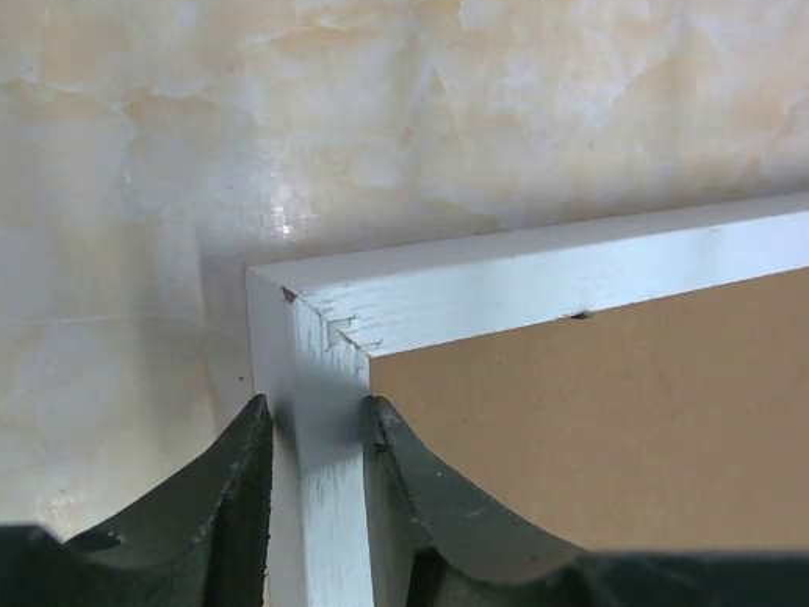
Is the brown backing board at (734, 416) still farther away than 0.76 inches along the line the tool tip is pointing?
(A) Yes
(B) No
(A) Yes
The brown backing board left of the gripper?
(A) No
(B) Yes
(A) No
